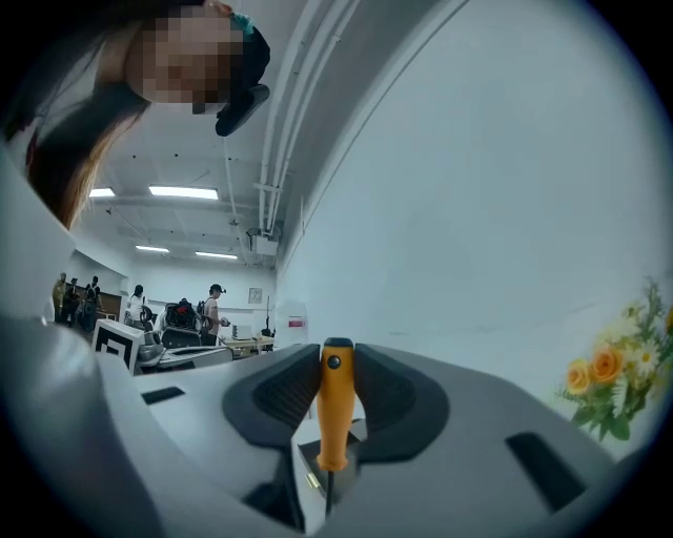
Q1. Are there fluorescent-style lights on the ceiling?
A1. Yes, several long lights are lit on the ceiling.

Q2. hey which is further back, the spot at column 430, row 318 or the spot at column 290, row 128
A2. the spot at column 290, row 128

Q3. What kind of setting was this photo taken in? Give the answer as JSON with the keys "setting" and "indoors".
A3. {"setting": "large workroom with white walls", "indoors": true}

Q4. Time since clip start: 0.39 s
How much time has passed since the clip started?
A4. 0.39 s

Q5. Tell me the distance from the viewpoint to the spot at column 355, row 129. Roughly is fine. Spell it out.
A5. thirty-one inches

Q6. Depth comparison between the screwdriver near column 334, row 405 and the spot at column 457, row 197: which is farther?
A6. the spot at column 457, row 197

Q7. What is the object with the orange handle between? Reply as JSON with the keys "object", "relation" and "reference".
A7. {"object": "orange-handled tool", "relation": "between", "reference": "dark gripper jaws"}

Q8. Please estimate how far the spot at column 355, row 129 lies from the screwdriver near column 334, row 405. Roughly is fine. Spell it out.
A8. forty-five inches

